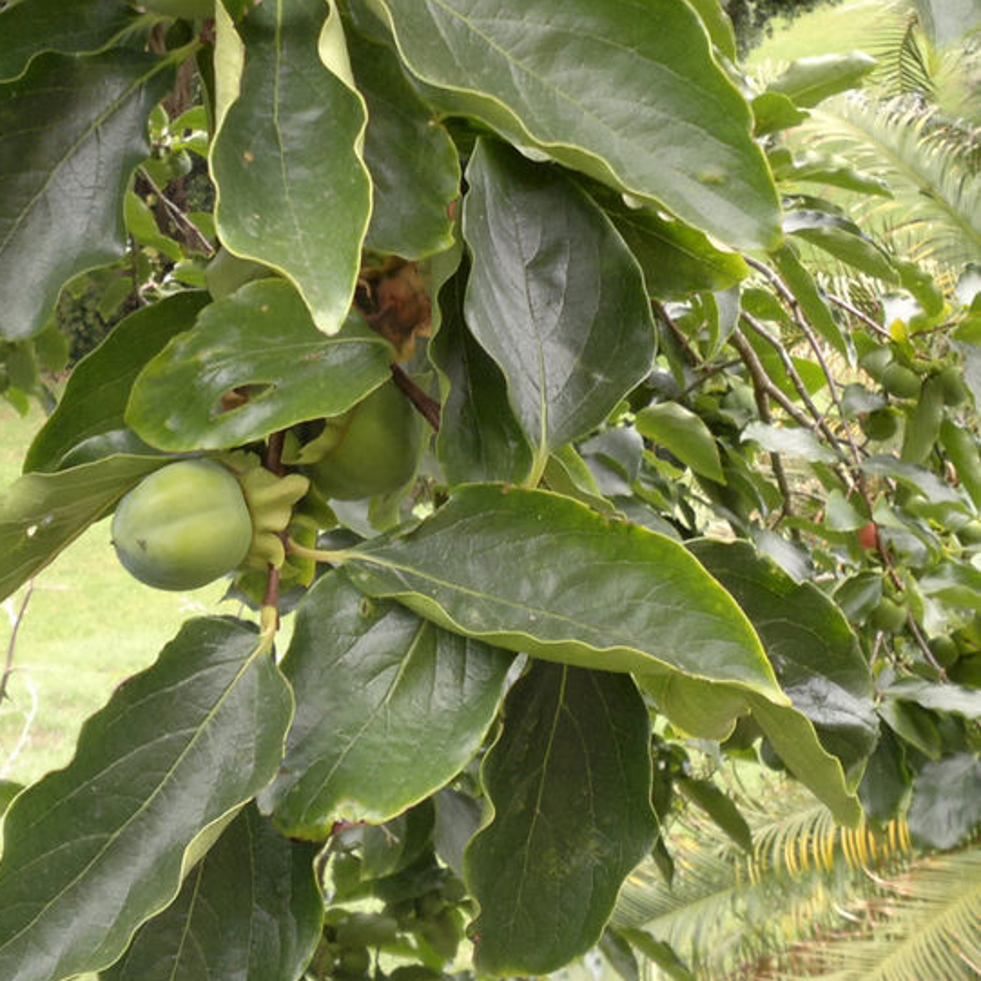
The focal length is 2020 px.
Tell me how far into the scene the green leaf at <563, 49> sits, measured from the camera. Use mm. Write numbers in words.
Five hundred seventy-seven millimetres
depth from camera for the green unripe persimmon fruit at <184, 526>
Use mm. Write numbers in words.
Six hundred five millimetres
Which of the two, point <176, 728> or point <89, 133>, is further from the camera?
Point <89, 133>
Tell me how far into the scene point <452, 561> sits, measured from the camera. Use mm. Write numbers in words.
Six hundred one millimetres
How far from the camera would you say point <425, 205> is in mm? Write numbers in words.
Six hundred twelve millimetres
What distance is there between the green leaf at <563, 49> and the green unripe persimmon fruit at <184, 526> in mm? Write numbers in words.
One hundred eighty millimetres
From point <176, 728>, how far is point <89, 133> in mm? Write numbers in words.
Two hundred eleven millimetres
